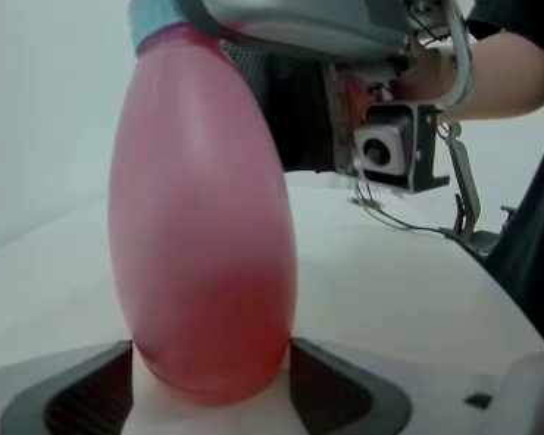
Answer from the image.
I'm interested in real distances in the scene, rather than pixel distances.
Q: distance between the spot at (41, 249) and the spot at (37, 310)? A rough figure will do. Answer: 14 cm.
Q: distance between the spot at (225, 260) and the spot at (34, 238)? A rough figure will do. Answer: 35 cm.
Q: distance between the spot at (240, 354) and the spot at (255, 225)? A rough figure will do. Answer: 6 cm.
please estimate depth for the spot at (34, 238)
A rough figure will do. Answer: 20 cm.
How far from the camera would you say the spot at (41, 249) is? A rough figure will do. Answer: 18 cm.
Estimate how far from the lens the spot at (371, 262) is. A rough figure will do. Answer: 22 cm.
